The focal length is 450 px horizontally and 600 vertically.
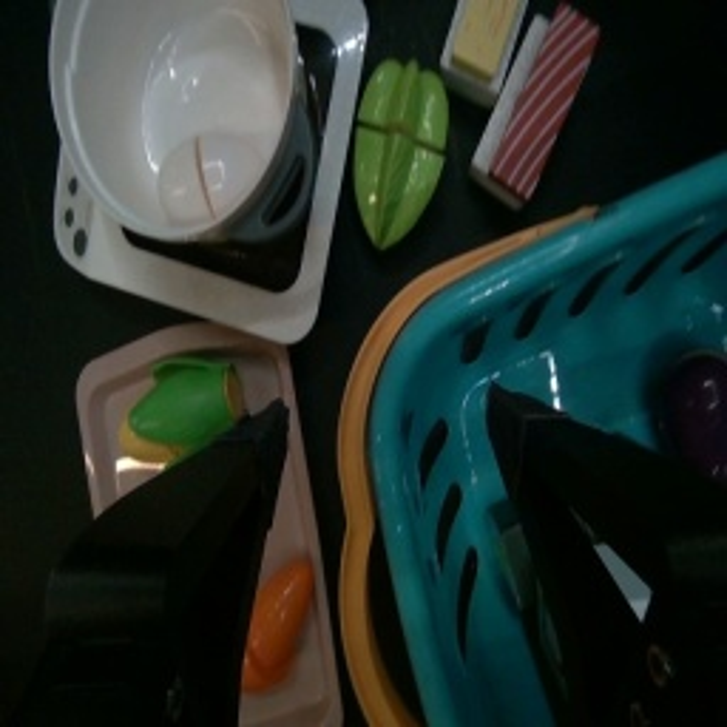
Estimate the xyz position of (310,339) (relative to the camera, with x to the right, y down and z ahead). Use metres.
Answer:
(-0.032, -0.012, 0.274)

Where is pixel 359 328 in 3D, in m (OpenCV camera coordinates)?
(-0.002, -0.017, 0.271)

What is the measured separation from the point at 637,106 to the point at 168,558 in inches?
11.60

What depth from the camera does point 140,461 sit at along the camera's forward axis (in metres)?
0.28

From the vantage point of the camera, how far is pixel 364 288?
0.27 meters

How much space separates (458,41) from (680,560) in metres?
0.24

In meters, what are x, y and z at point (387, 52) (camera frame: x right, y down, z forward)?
(0.015, -0.140, 0.265)

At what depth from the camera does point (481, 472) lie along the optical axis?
0.27m

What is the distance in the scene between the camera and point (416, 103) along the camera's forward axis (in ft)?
0.82

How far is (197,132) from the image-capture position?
213mm

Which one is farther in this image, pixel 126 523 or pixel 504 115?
pixel 504 115

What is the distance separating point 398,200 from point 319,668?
0.21m

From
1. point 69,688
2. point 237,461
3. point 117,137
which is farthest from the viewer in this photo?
point 117,137

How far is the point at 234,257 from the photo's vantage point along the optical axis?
0.25 meters

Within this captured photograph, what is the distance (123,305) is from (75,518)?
0.359 ft

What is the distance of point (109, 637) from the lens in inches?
2.76

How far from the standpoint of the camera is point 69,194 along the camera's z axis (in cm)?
27.3

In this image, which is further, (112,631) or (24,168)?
(24,168)

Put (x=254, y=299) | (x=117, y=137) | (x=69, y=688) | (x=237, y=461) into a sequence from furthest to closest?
(x=254, y=299) > (x=117, y=137) > (x=237, y=461) > (x=69, y=688)

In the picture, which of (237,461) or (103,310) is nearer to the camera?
(237,461)

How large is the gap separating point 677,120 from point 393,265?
0.17 meters

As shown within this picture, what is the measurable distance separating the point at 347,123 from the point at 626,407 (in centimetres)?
20.4

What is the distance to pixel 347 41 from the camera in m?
0.25
